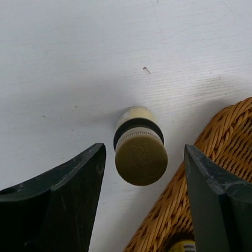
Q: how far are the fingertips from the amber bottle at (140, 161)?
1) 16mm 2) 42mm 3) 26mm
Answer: 3
